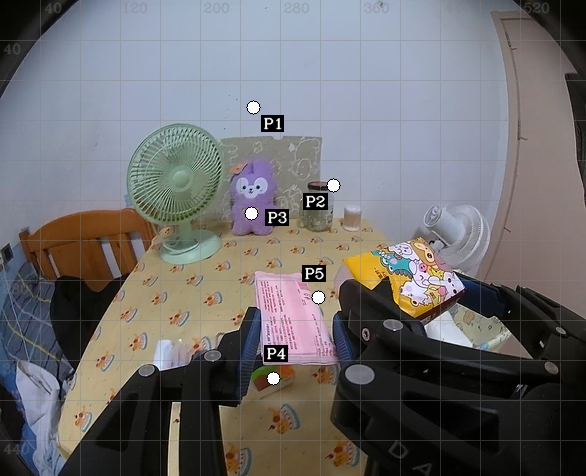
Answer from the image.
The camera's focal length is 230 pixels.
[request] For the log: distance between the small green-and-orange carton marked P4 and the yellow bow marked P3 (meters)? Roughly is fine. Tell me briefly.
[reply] Somewhere around 0.47 metres.
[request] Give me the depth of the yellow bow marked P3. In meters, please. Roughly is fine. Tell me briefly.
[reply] 0.61 metres.
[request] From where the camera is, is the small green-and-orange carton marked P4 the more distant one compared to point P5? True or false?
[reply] False
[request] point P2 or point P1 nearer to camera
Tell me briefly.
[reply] Point P1, I think.
